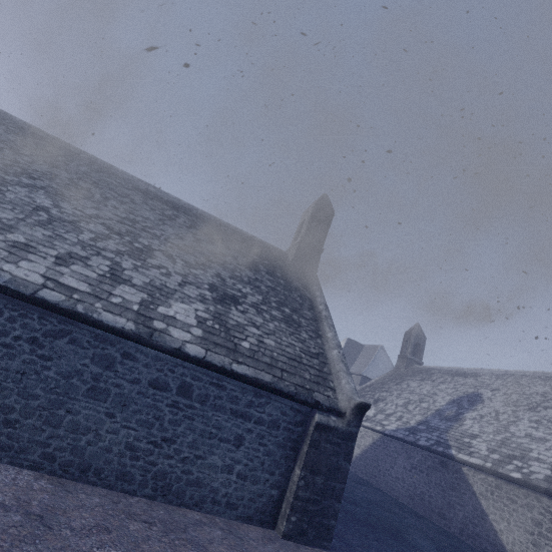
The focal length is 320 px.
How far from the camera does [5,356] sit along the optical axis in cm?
634

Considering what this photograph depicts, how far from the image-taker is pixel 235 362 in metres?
7.68

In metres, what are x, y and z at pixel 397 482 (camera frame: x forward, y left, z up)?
(16.33, -6.41, -10.91)

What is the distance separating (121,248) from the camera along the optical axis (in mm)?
9312

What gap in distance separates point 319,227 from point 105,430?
41.1ft

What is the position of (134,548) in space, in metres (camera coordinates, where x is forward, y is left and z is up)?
(4.77, 2.08, -4.04)

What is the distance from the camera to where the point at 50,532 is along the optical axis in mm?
4512

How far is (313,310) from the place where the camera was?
1199 cm

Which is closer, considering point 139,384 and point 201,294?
point 139,384

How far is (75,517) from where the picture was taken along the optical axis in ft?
16.6

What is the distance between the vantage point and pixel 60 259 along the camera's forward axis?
25.5ft

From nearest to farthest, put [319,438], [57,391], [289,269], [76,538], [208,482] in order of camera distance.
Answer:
[76,538] < [57,391] < [208,482] < [319,438] < [289,269]

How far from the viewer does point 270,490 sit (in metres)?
7.23

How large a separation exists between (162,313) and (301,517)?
5.61 metres

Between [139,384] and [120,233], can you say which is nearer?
[139,384]

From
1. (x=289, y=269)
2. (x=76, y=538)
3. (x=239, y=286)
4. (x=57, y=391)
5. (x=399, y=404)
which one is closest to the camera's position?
(x=76, y=538)

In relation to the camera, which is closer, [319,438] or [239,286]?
[319,438]

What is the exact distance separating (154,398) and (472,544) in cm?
1378

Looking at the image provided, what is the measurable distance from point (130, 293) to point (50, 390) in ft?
8.28

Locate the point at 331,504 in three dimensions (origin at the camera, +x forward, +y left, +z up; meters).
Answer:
(7.24, -1.29, -5.30)

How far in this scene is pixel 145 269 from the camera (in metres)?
9.03

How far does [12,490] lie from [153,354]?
9.68 feet

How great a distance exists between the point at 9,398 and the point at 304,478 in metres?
6.15
